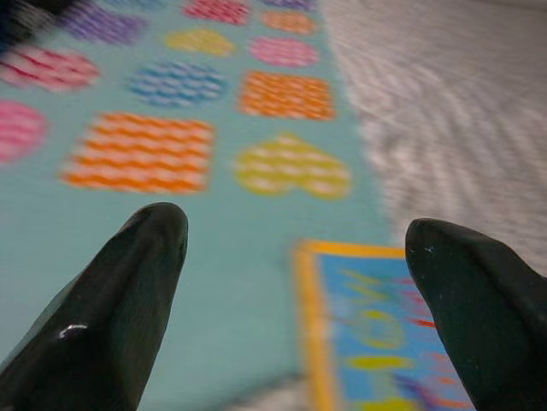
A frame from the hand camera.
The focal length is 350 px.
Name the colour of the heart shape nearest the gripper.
Yellow with pale markings
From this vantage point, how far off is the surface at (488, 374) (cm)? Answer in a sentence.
The surface at (488, 374) appears at a camera distance of 6.7 centimeters.
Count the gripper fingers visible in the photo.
There are two gripper fingers visible.
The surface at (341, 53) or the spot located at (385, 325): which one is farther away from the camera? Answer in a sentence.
Given the surface at (341, 53) and the spot located at (385, 325), the farther one from the lens is the surface at (341, 53).
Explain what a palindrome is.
A palindrome is a word or phrase that reads the same forwards and backwards.
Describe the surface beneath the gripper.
It is a teal surface printed with colourful patterned shapes, with a greyish, textured surface beside it.
